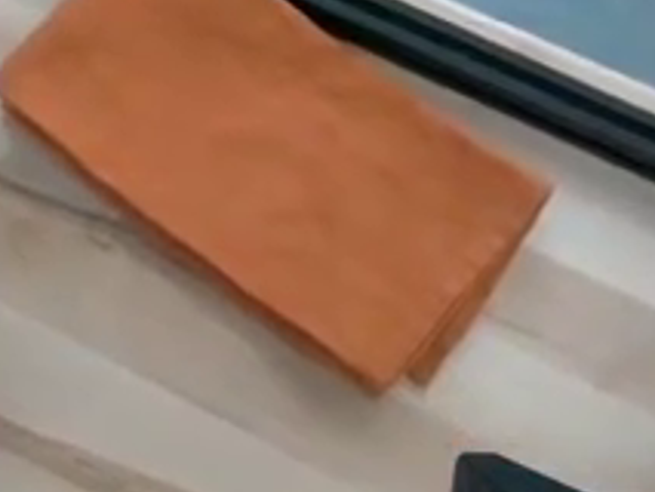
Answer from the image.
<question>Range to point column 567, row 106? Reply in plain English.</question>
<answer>Looks like 18.7 inches.</answer>
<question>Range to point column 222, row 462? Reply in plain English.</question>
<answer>Looks like 16.8 inches.</answer>
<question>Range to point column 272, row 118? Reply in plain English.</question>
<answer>Looks like 18.3 inches.</answer>
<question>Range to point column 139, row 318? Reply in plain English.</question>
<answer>Looks like 17.4 inches.</answer>
